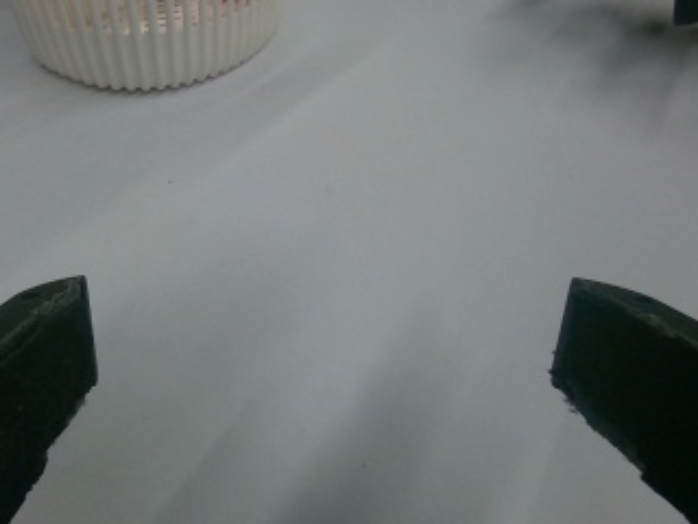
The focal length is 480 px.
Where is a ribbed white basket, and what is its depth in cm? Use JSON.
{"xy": [123, 44], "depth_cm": 21.0}
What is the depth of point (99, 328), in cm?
15.5
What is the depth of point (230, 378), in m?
0.149
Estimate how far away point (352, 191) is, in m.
0.206
